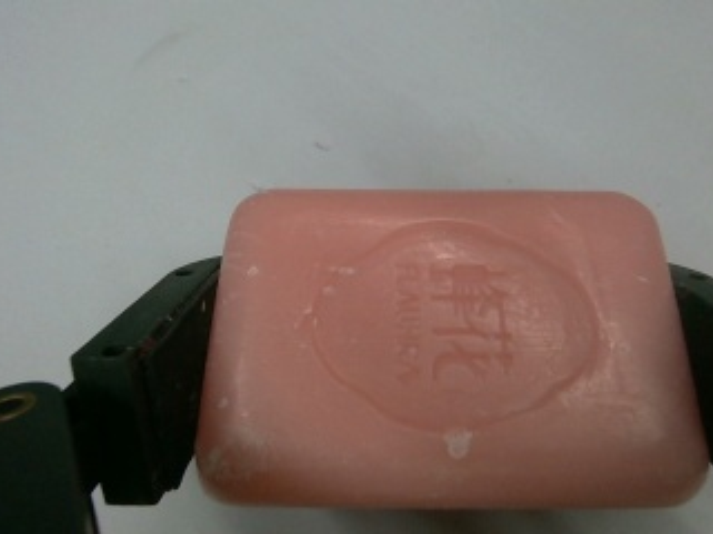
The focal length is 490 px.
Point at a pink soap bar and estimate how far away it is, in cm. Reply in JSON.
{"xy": [446, 368], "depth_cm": 7.2}
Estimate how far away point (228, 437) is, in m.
0.070
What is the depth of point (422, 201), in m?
0.084
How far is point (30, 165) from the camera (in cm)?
14.2
